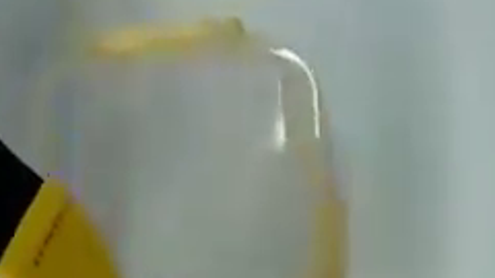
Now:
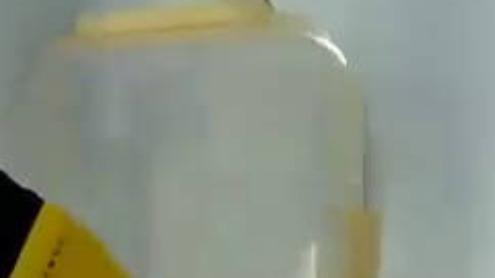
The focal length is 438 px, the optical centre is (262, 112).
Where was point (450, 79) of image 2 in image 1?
[404, 94]
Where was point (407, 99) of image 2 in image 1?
[365, 114]
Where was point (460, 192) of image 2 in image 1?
[419, 196]
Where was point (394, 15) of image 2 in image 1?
[351, 39]
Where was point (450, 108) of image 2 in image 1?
[405, 119]
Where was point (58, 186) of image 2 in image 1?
hidden
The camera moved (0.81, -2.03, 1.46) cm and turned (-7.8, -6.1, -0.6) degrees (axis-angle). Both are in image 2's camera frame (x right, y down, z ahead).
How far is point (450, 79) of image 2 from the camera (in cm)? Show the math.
Same point in image 1: (404, 94)
Lens distortion: too large to triangulate
Depth by eye ≈ 17.3 cm
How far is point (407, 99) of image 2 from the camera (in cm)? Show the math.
Same point in image 1: (365, 114)
Lens distortion: too large to triangulate
Depth by eye ≈ 17.7 cm
